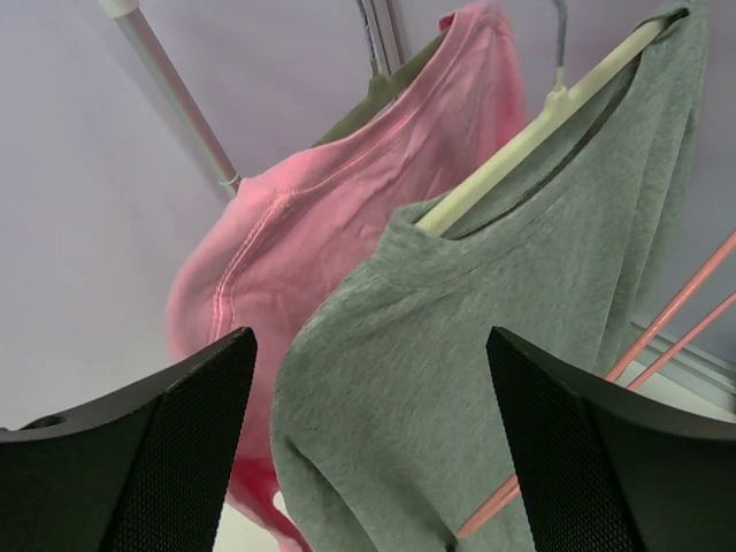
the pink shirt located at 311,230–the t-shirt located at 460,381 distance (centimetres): 10.4
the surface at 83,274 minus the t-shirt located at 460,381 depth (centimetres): 24.5
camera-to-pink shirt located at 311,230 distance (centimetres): 21.4
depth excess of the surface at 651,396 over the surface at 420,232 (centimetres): 37.1
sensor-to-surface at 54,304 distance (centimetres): 46.1
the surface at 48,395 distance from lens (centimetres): 50.0
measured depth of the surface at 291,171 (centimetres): 20.0
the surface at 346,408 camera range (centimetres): 17.0
